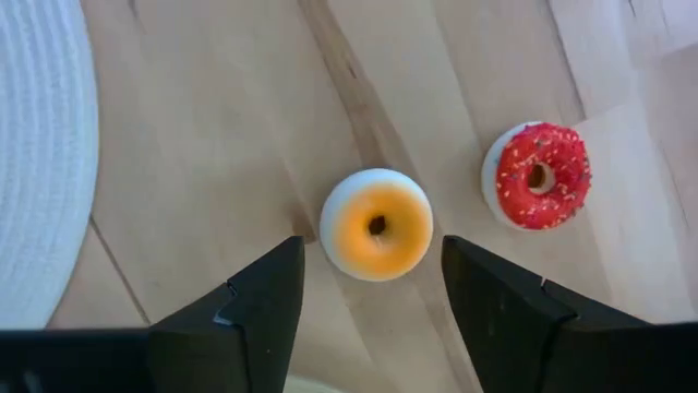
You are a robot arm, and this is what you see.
Q1. Is the tiny orange donut at column 375, row 223 within 1 inch of the gripper's fingertips by straight-line distance? (yes/no)
A1. no

Q2. Which side of the tiny red donut at column 537, row 176 are the gripper jaws on in the image, right or left?
A2. left

